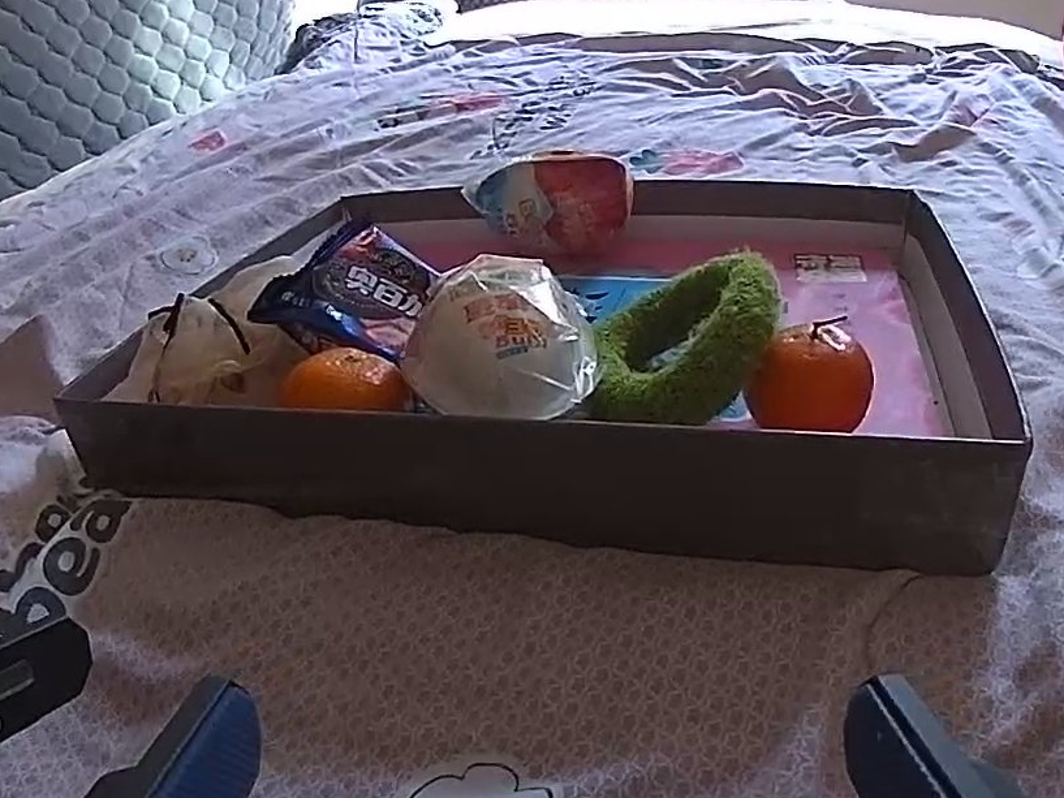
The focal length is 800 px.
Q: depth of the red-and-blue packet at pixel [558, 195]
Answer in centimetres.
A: 33
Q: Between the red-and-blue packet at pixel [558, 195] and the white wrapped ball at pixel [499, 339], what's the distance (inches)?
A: 6
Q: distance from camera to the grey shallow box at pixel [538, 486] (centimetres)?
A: 20
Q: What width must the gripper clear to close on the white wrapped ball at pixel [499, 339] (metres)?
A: 0.05
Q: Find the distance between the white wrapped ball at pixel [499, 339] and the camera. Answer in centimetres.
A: 20
